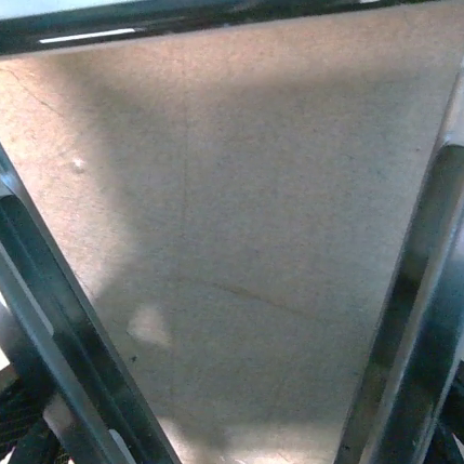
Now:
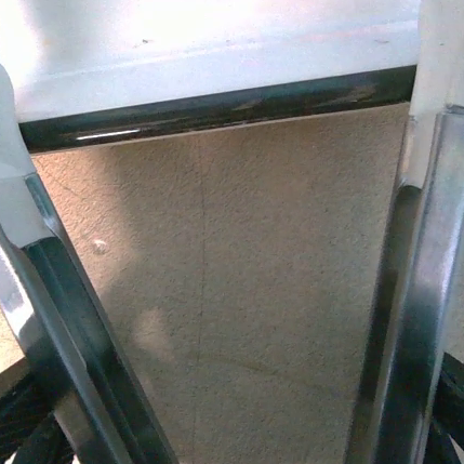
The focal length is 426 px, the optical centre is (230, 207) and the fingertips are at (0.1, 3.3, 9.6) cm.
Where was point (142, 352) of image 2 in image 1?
[121, 274]
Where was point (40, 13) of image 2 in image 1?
out of view
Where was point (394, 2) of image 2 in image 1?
out of view
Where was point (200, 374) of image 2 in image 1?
[180, 297]
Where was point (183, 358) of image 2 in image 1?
[162, 280]
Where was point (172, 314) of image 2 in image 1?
[152, 235]
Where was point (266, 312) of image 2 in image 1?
[249, 235]
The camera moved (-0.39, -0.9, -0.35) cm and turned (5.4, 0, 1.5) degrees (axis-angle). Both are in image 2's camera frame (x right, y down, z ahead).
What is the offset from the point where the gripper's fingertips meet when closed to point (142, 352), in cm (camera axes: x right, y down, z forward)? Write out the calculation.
Same point in image 1: (121, 274)
Lens distortion: small
Without the rotation = (121, 274) rotated by (-5.4, 0, -1.5) degrees = (121, 319)
Shift in y = 319 − 352 = -33 px
Pixels from centre = 319 − 207 = 112 px
Depth = (focal length × move down − pixels from centre × move ahead) ÷ shift = (426 × (-0.9) − 112 × (-0.35)) ÷ (-33) = (-383.4 − (-39.2)) ÷ (-33) = -344.2 ÷ (-33) = 10.4 cm
Right of the camera = (x − centre x) × depth ÷ focal length = (142 − 230) × 10.4 ÷ 426 = -2.1 cm
Down from the camera = (y − centre y) × depth ÷ focal length = (352 − 207) × 10.4 ÷ 426 = 3.5 cm
Offset = (right, down, depth) − fingertips = (-2.1, 3.5, 10.4) − (0.1, 3.3, 9.6) = (-2.2, 0.2, 0.8) cm
Would closing now pinch that exact spot? maybe
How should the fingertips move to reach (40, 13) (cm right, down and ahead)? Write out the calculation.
Same point in image 1: out of view, so can't triangulate
Depth by eye ≈ 9.5 cm
Right of the camera = (x − centre x) × depth ÷ focal length = (40 − 230) × 9.5 ÷ 426 = -4.2 cm
Down from the camera = (y − centre y) × depth ÷ focal length = (13 − 207) × 9.5 ÷ 426 = -4.3 cm
Offset = (right, down, depth) − fingertips = (-4.2, -4.3, 9.5) − (0.1, 3.3, 9.6) = (-4.3, -7.6, -0.1) cm
Would closing now pinch that exact spot? no
